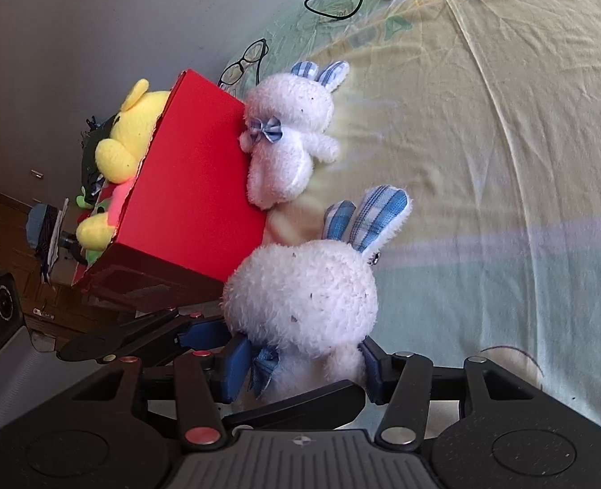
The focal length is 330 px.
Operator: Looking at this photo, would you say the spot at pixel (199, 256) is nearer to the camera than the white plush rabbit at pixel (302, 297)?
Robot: No.
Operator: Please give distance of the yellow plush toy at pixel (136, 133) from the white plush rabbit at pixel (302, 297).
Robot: 22.5cm.
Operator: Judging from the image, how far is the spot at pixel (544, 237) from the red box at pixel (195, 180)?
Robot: 25.6cm.
